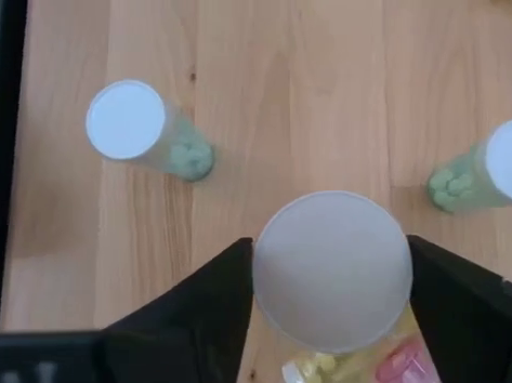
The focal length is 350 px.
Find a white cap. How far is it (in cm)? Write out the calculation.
Location: (331, 253)
Endpoints: (332, 192), (332, 352)
Apparent span = 352 − 192 = 160 px
Actual span ≈ 4.4 cm
Distance = focal length × actual span ÷ apparent span = 350 × 4.4 ÷ 160 = 9.6 cm
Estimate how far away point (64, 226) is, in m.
0.17
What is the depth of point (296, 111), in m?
0.17
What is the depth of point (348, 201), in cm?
10.1
